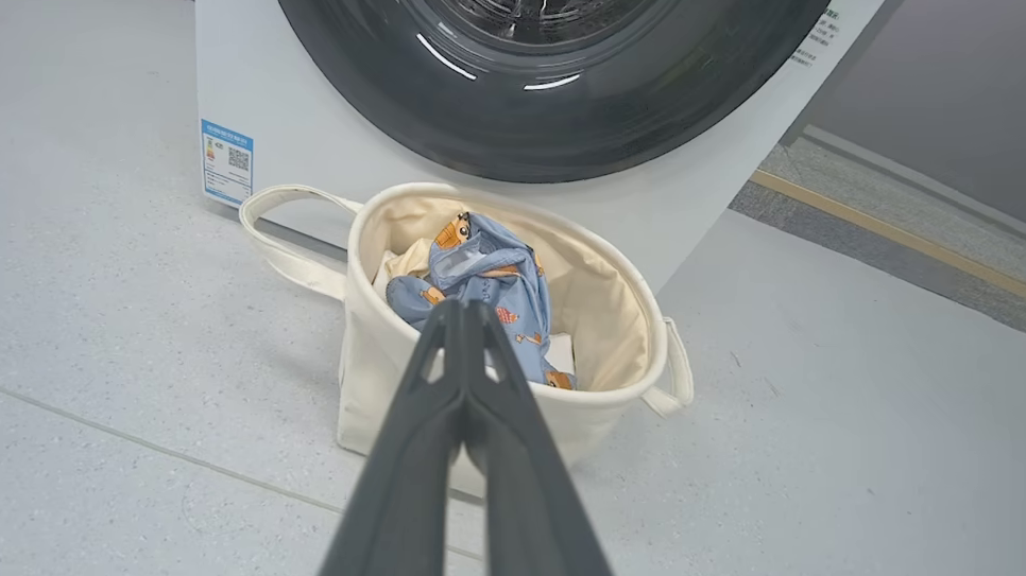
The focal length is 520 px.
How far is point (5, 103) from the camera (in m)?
0.79
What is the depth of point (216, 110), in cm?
62.5
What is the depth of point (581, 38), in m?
0.49
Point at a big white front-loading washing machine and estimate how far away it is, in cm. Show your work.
Pixel: (550, 46)
Endpoints: (199, 89), (818, 89)
Span in the image = 818 - 199 = 619 px
True span ~ 65.2 cm
Depth = focal length * true span / span in the image = 520 * 65.2 / 619 = 54.8 cm
